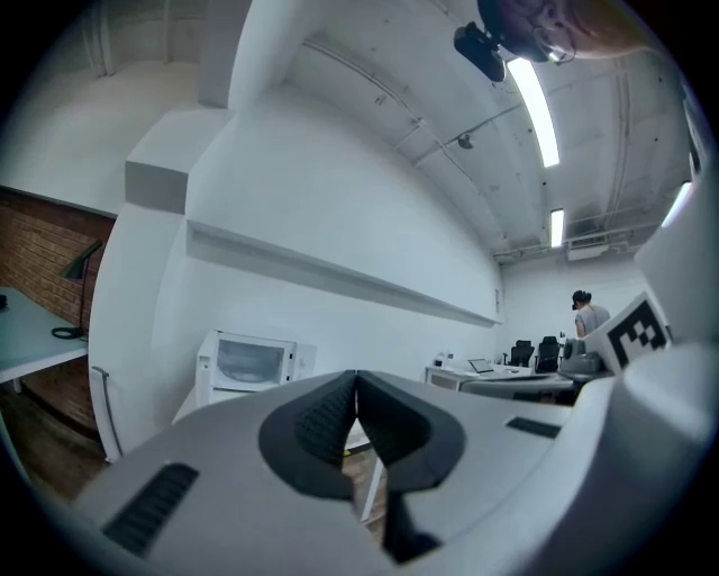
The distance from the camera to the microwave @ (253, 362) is 0.73 m.
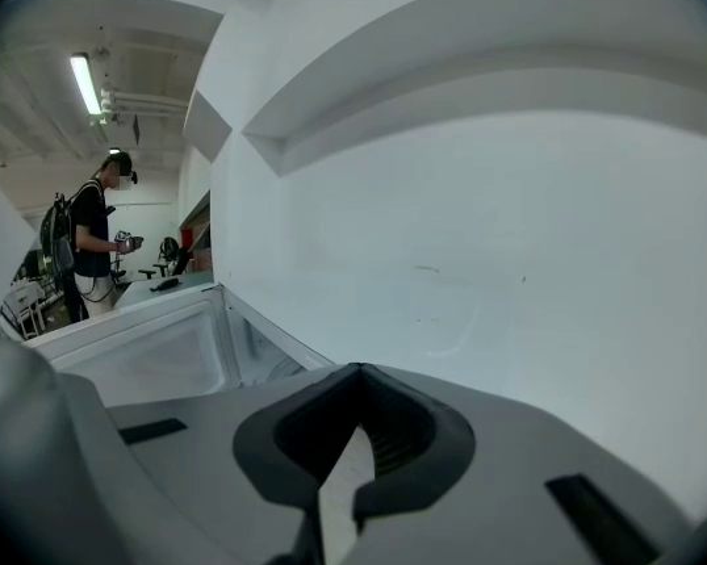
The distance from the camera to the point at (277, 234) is 0.73 m.
